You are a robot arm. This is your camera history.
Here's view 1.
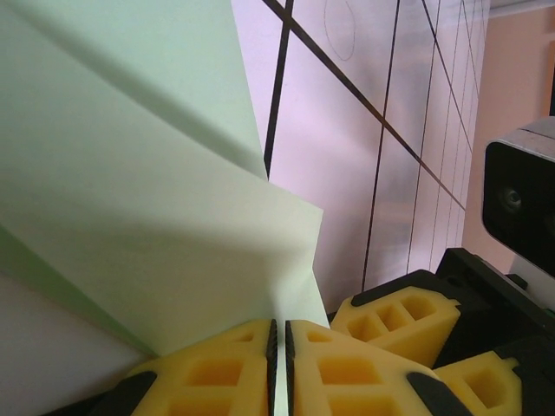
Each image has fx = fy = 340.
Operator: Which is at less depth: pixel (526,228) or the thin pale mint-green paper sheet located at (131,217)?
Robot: the thin pale mint-green paper sheet located at (131,217)
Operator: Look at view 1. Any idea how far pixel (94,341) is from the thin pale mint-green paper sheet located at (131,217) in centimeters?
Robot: 2.4 cm
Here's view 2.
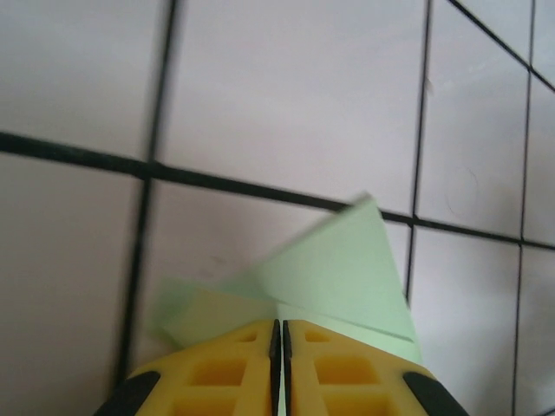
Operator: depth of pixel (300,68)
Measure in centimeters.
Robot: 10.3 cm
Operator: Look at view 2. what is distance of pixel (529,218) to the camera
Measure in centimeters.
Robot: 19.4 cm
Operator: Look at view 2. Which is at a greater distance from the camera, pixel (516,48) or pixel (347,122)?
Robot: pixel (516,48)
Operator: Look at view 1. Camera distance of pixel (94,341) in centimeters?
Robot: 6.3 cm
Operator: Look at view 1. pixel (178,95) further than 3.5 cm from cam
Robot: yep
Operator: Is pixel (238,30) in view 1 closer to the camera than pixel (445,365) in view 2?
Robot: yep
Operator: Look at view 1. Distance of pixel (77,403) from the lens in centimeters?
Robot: 6.1 cm
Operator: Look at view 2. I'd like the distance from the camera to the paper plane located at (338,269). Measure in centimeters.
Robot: 11.1 cm
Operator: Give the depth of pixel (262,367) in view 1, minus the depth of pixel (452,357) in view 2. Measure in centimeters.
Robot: -8.0 cm
